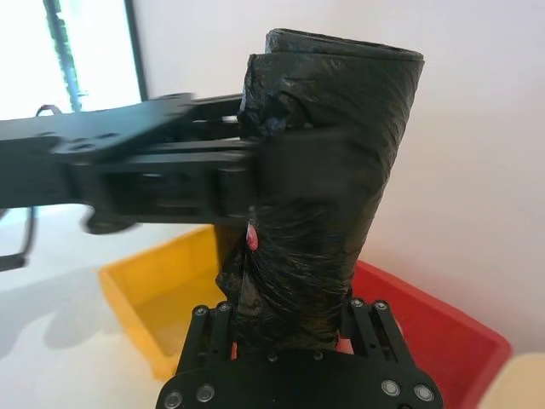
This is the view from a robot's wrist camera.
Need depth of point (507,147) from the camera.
30.4 centimeters
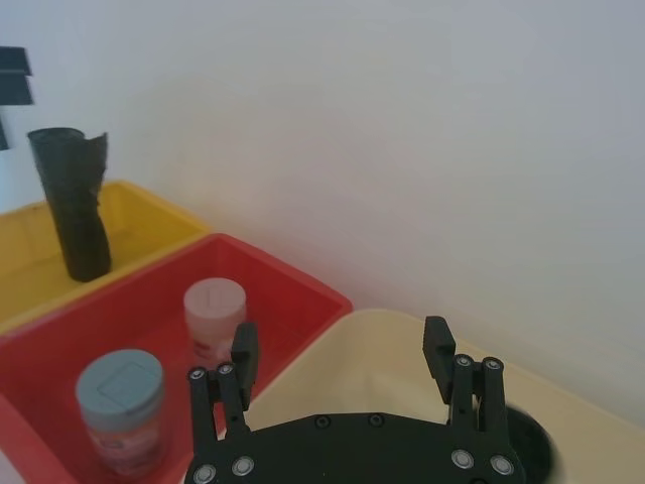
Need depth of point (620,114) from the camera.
25.9 centimeters
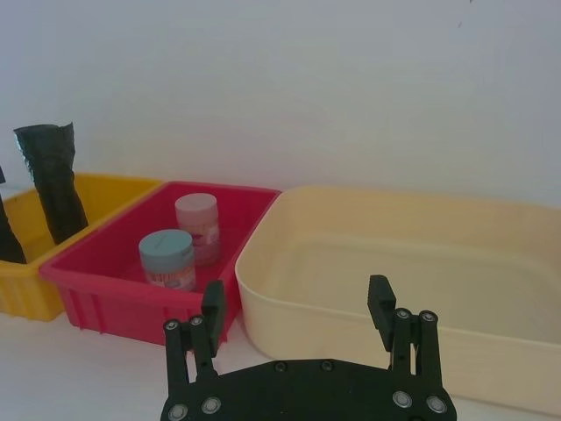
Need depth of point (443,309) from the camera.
36.6 centimeters
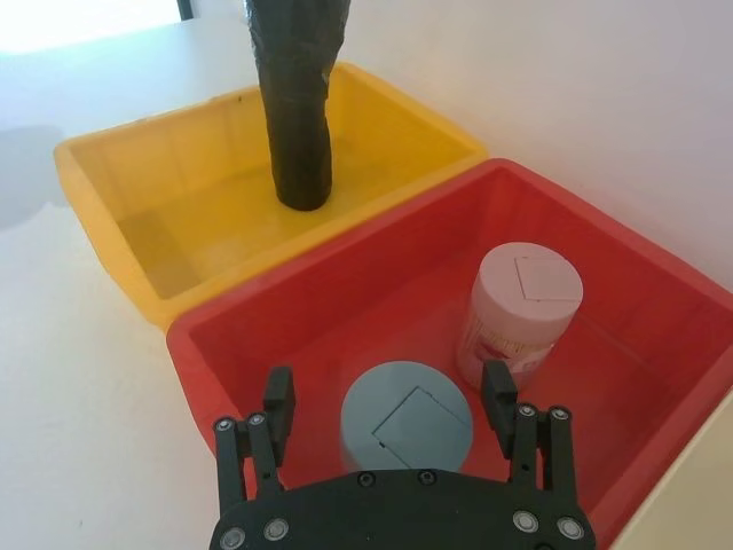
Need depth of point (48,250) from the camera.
32.7 centimeters
